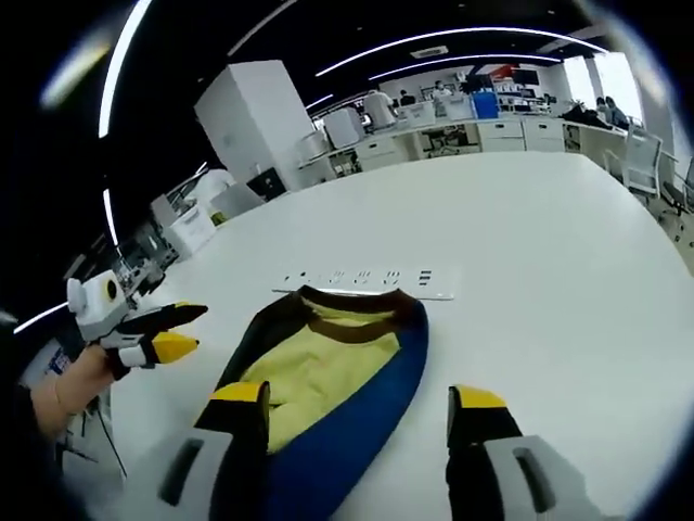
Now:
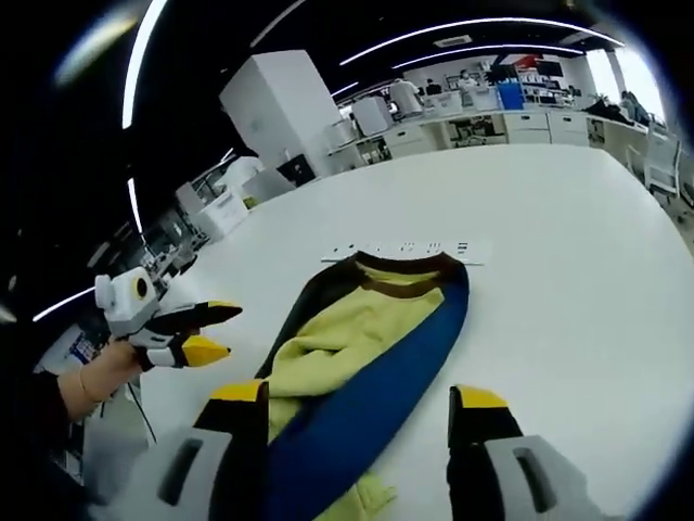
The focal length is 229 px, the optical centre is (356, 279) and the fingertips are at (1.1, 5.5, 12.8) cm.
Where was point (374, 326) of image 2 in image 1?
[320, 376]
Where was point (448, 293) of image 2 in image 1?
[404, 339]
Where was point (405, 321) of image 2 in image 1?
[354, 374]
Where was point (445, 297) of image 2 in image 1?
[400, 345]
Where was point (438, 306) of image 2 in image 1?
[394, 354]
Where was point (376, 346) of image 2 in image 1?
[322, 403]
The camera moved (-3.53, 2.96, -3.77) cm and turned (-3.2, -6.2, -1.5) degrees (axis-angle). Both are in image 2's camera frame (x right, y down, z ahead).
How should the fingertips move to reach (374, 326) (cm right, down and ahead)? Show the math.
In image 1: (320, 376)
Lens distortion: too large to triangulate
Depth by eye ≈ 25.4 cm
Right of the camera = (x - centre x) · depth / focal length = (374 - 356) · 25.4 / 229 = 2.0 cm
Down from the camera = (y - centre y) · depth / focal length = (326 - 279) · 25.4 / 229 = 5.2 cm
Offset = (right, down, depth) - fingertips = (2.0, 5.2, 25.4) - (1.1, 5.5, 12.8) = (0.9, -0.3, 12.6) cm
Between the fingers? no
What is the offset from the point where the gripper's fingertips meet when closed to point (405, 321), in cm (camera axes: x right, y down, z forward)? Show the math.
In image 1: (354, 374)
Lens distortion: too large to triangulate
Depth by eye ≈ 24.2 cm
Right of the camera ≈ 5.3 cm
Down from the camera ≈ 4.6 cm
Offset = (right, down, depth) - fingertips = (5.3, 4.6, 24.2) - (1.1, 5.5, 12.8) = (4.2, -0.9, 11.4) cm
Between the fingers? no
